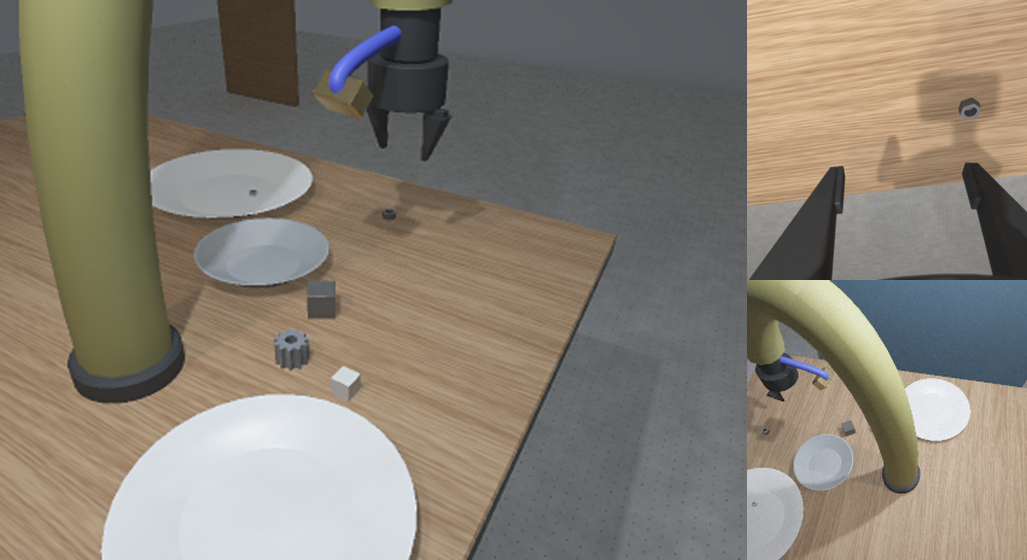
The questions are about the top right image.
Q: Please tell me the depth of the nut at <971, 111> as seen from the camera. (in centimeters) Roughly is fine.
A: 26 cm.
Q: Does the camera see the spot at <1022, 201> from a shorter distance than the spot at <816, 88>? Answer yes or no.
A: No.
Q: What distance separates the spot at <772, 220> from the camera? (in centimeters) Roughly is fine.
A: 177 cm.
Q: What's the camera depth reading for the spot at <759, 11>? (in centimeters) Roughly is fine.
A: 19 cm.
Q: For the spot at <892, 166> and the spot at <815, 34>, whose distance to the camera is larger?
A: The spot at <892, 166>.
Q: What depth would a depth sensor at the camera report for the spot at <1018, 82>? (in centimeters) Roughly is fine.
A: 24 cm.
